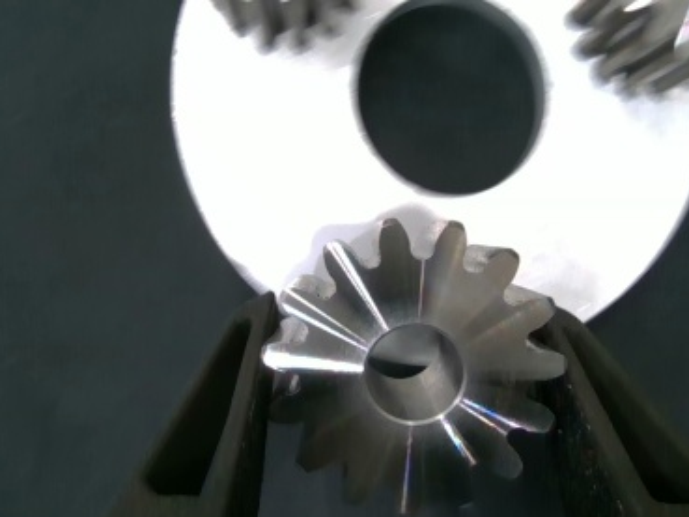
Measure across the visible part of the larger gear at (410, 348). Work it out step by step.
Real span ≈ 4.8 cm
Opposite edges: (385, 223), (442, 499)
Span in the image = √((442 − 385)² + (499 − 223)²) = 282 px
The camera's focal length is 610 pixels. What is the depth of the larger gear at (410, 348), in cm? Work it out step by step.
Distance from the camera = focal length × real span ÷ span in the image = 610 × 4.8 ÷ 282 = 10.4 cm
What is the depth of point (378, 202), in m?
0.157
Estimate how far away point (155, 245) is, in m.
0.163
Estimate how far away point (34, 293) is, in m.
0.163
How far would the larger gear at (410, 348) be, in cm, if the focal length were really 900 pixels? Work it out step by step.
Distance from the camera = focal length × real span ÷ span in the image = 900 × 4.8 ÷ 282 = 15.3 cm
